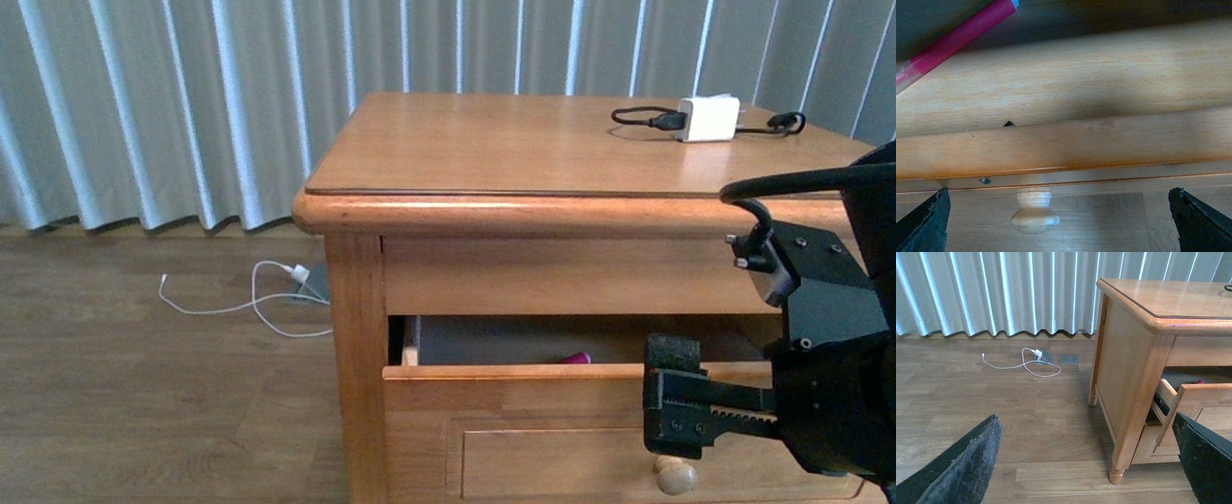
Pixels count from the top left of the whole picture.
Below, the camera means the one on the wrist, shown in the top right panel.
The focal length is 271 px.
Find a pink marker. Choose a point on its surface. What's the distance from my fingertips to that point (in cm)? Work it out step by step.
Where the fingertips would meet: pixel (1054, 193), depth: about 10.0 cm
Pink marker: pixel (947, 42), depth: about 20.9 cm
Forward = object depth - fingertip depth = 20.9 - 10.0 = 10.9 cm
Right of the fingertips: about -7.5 cm
Down from the fingertips: about -9.3 cm
Straight-line distance = sqrt(forward^2 + right^2 + down^2) = sqrt(10.9^2 + (-7.5)^2 + (-9.3)^2) = 16.2 cm
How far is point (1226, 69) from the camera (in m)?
0.17
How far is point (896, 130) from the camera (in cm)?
20.4
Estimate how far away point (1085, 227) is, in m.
0.44
